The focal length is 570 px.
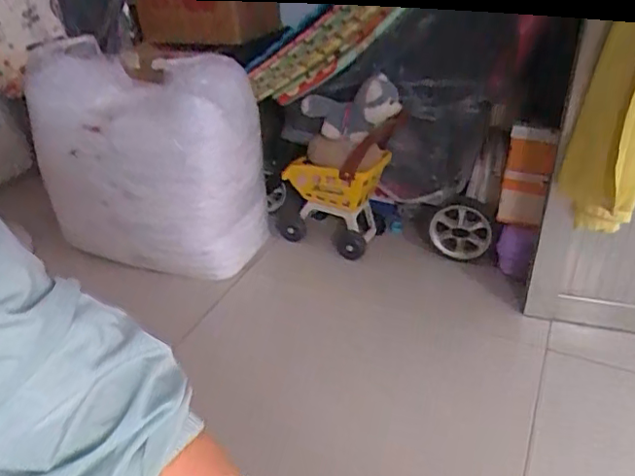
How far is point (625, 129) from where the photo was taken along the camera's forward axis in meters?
0.977

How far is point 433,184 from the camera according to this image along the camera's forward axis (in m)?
1.628

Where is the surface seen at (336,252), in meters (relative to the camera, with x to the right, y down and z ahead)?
(0.058, 0.042, 1.707)

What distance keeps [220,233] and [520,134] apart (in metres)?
0.786

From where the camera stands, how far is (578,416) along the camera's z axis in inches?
58.98

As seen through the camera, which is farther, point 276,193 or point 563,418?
point 276,193

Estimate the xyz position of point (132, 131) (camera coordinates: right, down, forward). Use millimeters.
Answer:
(-462, -266, 1421)

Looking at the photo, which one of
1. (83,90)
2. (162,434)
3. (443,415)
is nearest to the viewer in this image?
(162,434)

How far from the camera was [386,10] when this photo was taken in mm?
1155

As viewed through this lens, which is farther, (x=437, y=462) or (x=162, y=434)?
(x=437, y=462)

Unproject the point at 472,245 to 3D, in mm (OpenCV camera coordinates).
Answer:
(454, 21, 1671)

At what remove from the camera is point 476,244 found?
5.448 feet

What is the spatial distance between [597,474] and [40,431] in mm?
1603

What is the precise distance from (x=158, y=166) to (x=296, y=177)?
41.5 centimetres

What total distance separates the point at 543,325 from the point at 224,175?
0.890m

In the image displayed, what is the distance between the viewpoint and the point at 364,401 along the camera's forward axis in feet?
5.835

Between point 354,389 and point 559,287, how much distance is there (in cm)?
70.4

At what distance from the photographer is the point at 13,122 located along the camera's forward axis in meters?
1.765

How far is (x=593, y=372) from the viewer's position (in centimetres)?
140.4

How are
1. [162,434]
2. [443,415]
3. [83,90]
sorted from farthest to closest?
[443,415]
[83,90]
[162,434]

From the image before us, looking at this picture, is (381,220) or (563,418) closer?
(563,418)

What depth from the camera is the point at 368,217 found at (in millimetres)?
1689

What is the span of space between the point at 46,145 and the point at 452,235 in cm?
113.3
